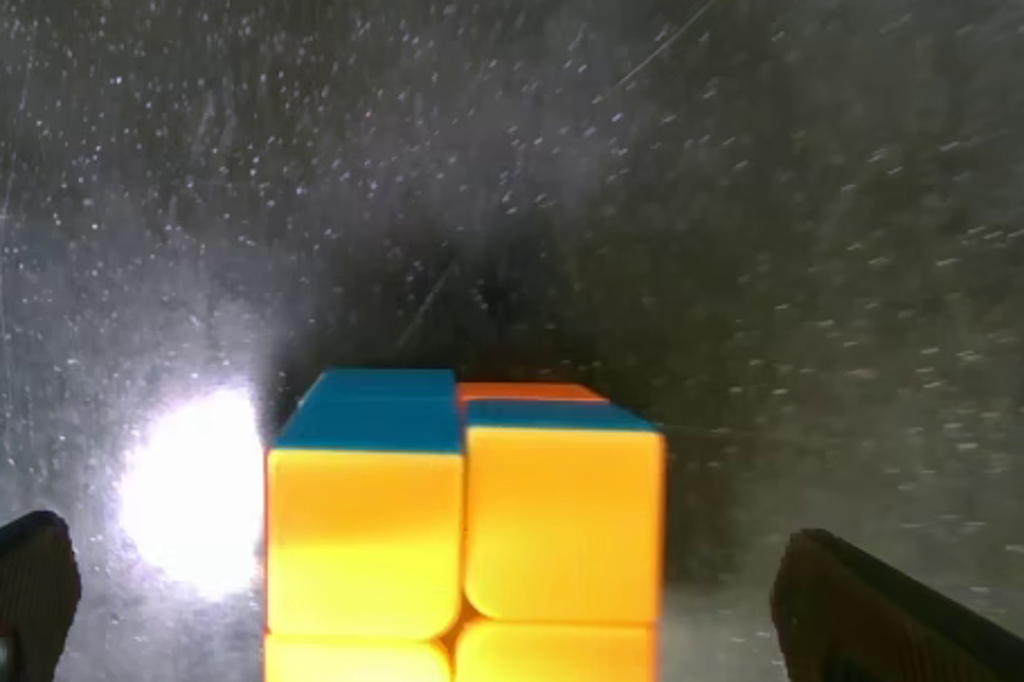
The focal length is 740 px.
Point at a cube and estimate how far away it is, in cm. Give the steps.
Position in the image: (568, 458)
Edges: (467, 511), (663, 513)
Size in pixels = √((663 - 467)² + (513 - 511)²) = 196 px
Actual size ≈ 2.5 cm
Distance = focal length × actual size / size in pixels = 740 × 2.5 / 196 = 9.4 cm
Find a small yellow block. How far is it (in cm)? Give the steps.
Position in the image: (322, 671)
Edges: (266, 670), (448, 670)
Size in pixels = 448 - 266 = 182 px
Actual size ≈ 2.3 cm
Distance = focal length × actual size / size in pixels = 740 × 2.3 / 182 = 9.4 cm
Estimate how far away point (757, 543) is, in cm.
13.8
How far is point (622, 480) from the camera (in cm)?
9.2
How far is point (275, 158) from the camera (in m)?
0.145
